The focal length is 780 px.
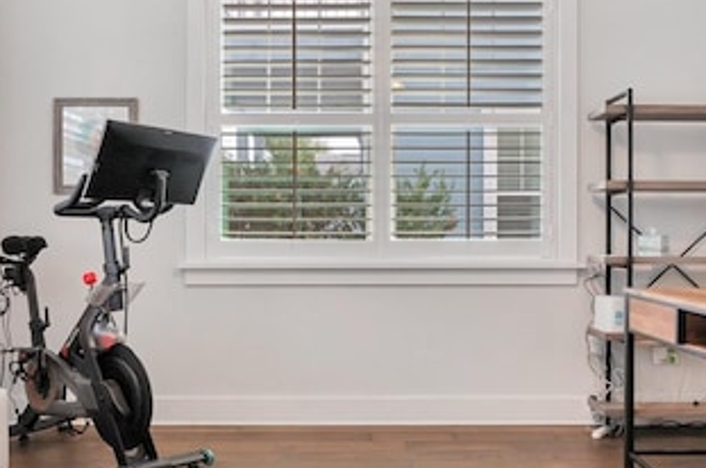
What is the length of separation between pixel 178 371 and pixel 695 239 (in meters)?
2.83

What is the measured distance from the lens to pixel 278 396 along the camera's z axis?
162 inches

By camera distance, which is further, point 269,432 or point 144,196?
point 269,432

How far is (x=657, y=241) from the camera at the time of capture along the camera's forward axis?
382cm

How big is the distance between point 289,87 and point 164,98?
0.66 meters

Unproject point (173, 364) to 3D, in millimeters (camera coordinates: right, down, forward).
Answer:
(-944, 701, 4186)

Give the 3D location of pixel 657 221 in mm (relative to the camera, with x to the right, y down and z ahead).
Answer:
(1617, -64, 4044)

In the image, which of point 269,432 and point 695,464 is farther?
point 269,432

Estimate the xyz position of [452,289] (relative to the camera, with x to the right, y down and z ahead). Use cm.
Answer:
(54, 30, 410)

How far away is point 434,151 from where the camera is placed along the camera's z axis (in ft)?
13.6

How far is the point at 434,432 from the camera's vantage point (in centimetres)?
389

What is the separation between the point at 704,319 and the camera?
2.68m

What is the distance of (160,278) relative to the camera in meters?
4.20

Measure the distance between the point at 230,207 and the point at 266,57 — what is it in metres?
0.81

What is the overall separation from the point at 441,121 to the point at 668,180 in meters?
1.21

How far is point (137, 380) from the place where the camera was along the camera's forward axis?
3283 millimetres

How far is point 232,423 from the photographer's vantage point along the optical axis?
4110 millimetres

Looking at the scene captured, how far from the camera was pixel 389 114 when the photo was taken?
4171 mm

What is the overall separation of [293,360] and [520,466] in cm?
138

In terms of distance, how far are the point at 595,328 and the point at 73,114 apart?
293 cm
